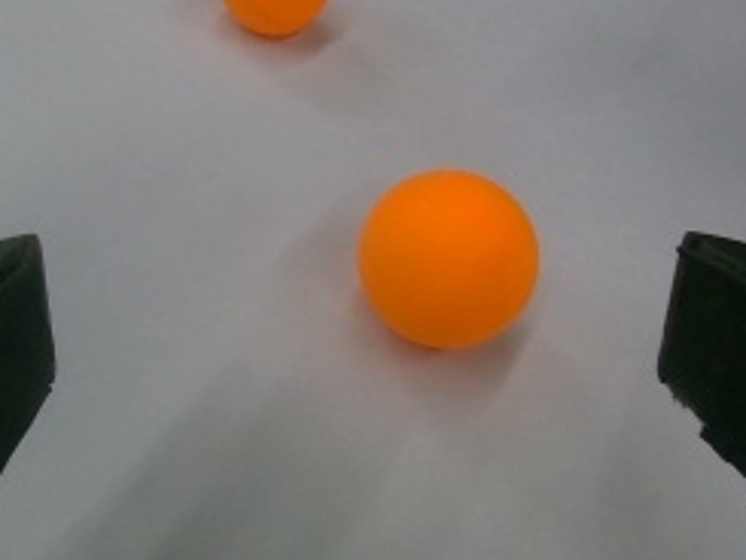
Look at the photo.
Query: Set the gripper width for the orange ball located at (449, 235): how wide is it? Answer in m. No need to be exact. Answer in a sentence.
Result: I'd put it at 0.04 m.
